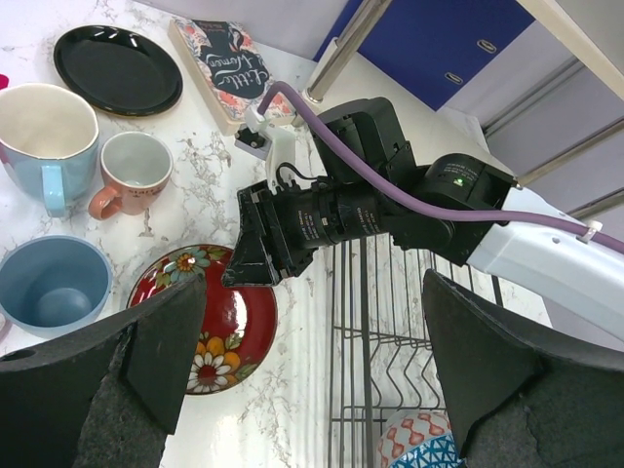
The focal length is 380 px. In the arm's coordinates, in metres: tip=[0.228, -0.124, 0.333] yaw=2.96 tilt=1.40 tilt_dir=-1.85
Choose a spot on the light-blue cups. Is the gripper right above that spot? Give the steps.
Light-blue cups: at (44, 146)
Spot straight below the gripper: (169, 382)
Gap right in the image ≈ -0.167 m
Gap up in the image ≈ 0.205 m
Image right, in the arm's axes = (cos(yaw), sin(yaw)) = (cos(2.96), sin(2.96)) = (-0.984, 0.181)
Image up, in the arm's axes = (-sin(yaw), cos(yaw)) = (-0.181, -0.984)
Move = gap right × image right + gap up × image up = -0.167 × (-0.984, 0.181) + 0.205 × (-0.181, -0.984) = (0.127, -0.232) m
New position = tip + move = (0.228, -0.124) + (0.127, -0.232) = (0.355, -0.356) m
Distance to move = √(0.127² + (-0.232)²) = 0.264 m
Lined up (within 0.02 m)? 0.264 ≥ 0.02, so no
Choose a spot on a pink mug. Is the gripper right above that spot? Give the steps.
Pink mug: at (132, 171)
Spot straight below the gripper: (169, 382)
Gap right in the image ≈ -0.085 m
Gap up in the image ≈ 0.210 m
Image right, in the arm's axes = (cos(yaw), sin(yaw)) = (cos(2.96), sin(2.96)) = (-0.984, 0.181)
Image up, in the arm's axes = (-sin(yaw), cos(yaw)) = (-0.181, -0.984)
Move = gap right × image right + gap up × image up = -0.085 × (-0.984, 0.181) + 0.210 × (-0.181, -0.984) = (0.046, -0.222) m
New position = tip + move = (0.228, -0.124) + (0.046, -0.222) = (0.274, -0.346) m
Distance to move = √(0.046² + (-0.222)²) = 0.227 m
Lined up (within 0.02 m)? 0.227 ≥ 0.02, so no
